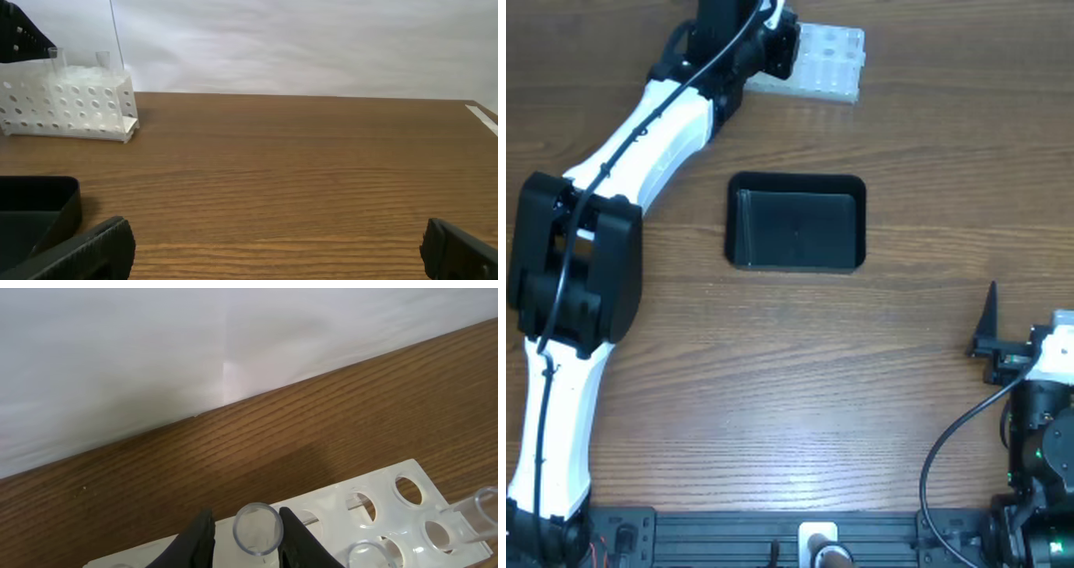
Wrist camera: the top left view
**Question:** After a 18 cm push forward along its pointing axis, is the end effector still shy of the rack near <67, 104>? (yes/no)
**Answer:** yes

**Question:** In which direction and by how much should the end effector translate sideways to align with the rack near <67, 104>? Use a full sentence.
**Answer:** The left/right displacement of the rack near <67, 104> relative to the tool tip is 31.5 cm to the left.

